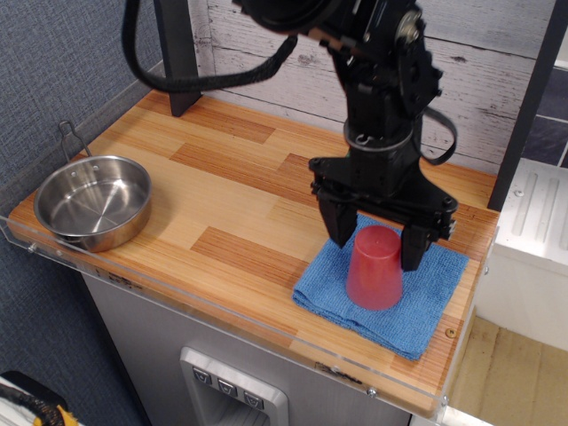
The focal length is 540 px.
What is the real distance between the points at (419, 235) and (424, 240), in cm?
0.6
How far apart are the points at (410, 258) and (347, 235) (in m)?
0.06
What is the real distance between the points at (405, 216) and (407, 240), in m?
0.02
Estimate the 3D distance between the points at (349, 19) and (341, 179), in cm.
13.9
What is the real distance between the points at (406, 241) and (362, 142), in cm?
8.1
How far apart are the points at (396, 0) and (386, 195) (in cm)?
12.8
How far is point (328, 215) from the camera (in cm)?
38.0
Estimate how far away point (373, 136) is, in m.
0.31
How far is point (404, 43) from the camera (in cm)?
25.6
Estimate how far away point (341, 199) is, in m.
0.37
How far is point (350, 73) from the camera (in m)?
0.31
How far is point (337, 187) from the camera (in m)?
0.37
